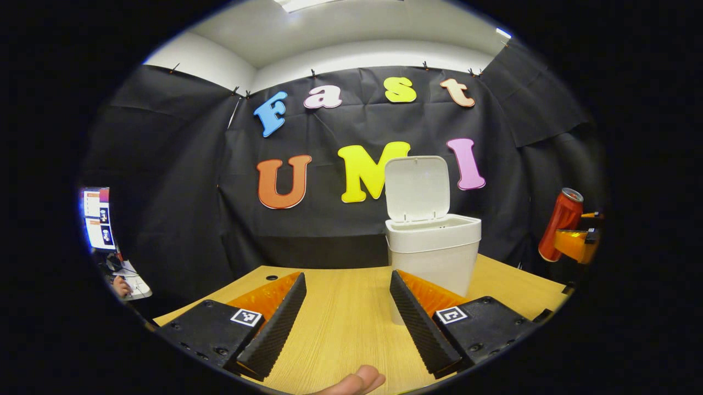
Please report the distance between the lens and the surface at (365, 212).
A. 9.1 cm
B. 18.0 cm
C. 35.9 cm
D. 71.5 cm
D.
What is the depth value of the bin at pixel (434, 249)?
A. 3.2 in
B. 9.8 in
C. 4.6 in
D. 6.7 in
B.
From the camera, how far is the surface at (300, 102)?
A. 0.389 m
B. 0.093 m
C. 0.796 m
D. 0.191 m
C.
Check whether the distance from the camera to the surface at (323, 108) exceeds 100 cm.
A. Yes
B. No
B.
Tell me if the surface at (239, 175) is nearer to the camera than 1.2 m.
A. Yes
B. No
A.
